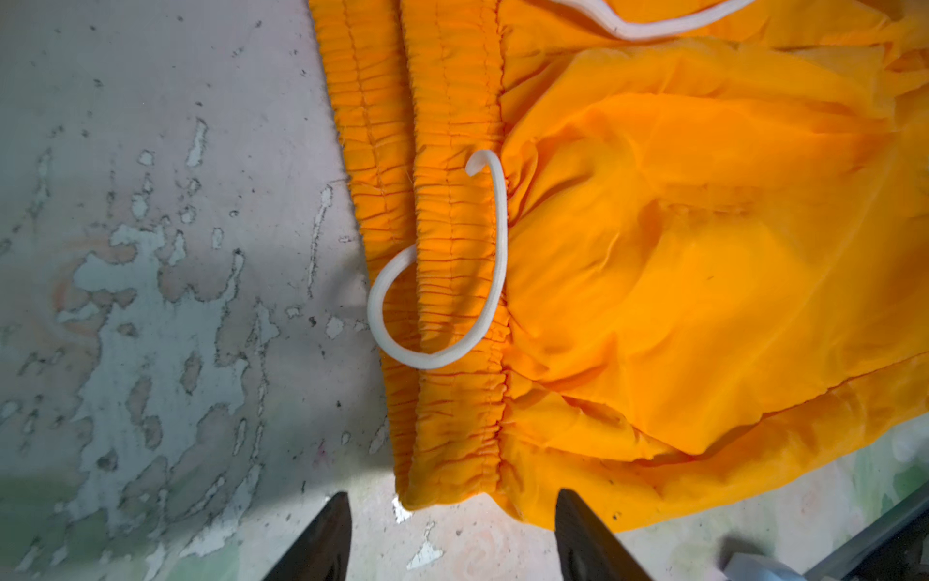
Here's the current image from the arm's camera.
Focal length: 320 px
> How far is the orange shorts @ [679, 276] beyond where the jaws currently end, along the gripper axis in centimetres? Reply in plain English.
The remaining forward travel before the fingers are even with the orange shorts is 8.1cm.
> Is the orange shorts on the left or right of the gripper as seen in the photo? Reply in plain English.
For alignment with the orange shorts, the direction of travel is right.
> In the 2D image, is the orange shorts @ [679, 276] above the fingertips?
Yes.
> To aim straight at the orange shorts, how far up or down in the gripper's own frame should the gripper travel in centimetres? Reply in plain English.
In gripper coordinates, the vertical delta from the gripper's pointing axis to the orange shorts is 3.5cm up.
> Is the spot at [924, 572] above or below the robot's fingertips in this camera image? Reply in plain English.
In the camera image, the spot at [924, 572] is below the robot's fingertips.
